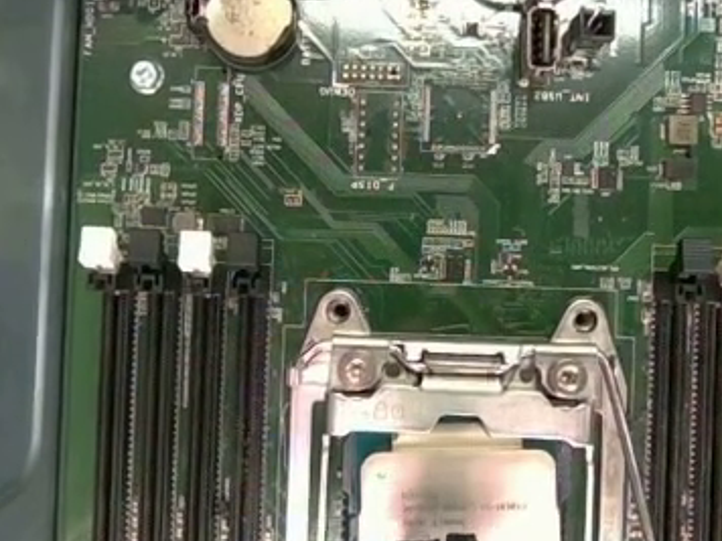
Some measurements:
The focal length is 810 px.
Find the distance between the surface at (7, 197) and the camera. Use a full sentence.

Relative to the camera, the surface at (7, 197) sits at a depth of 16.3 cm.

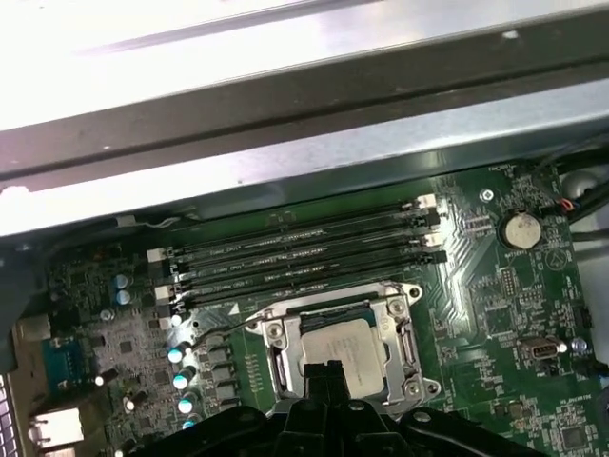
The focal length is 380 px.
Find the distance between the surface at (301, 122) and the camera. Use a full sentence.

Relative to the camera, the surface at (301, 122) sits at a depth of 6.8 cm.

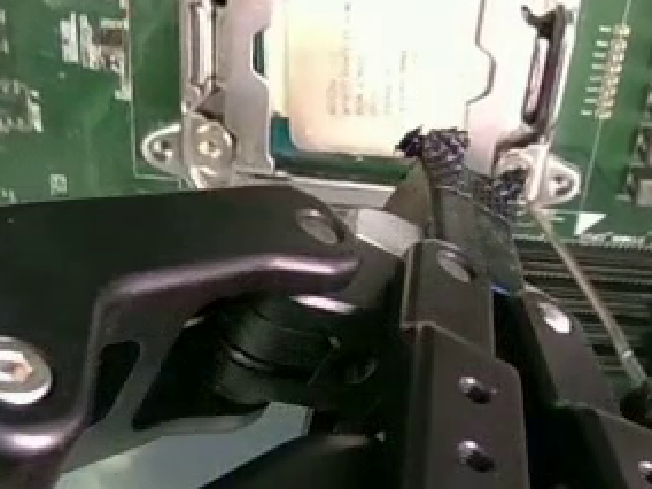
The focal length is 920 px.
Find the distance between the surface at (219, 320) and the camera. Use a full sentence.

Relative to the camera, the surface at (219, 320) sits at a depth of 10.7 cm.

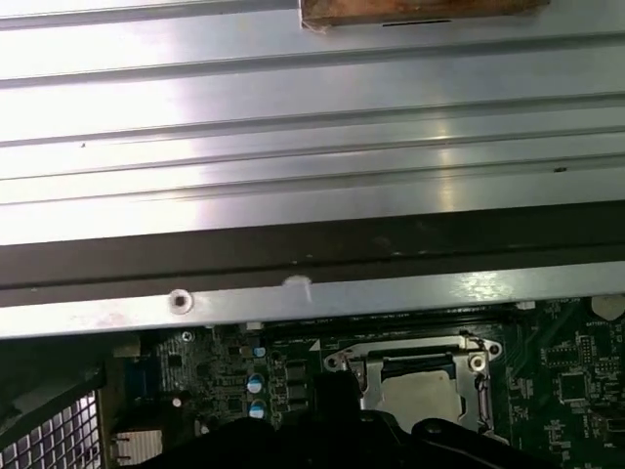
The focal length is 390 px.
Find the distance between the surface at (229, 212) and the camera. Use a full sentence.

Relative to the camera, the surface at (229, 212) sits at a depth of 26.0 cm.

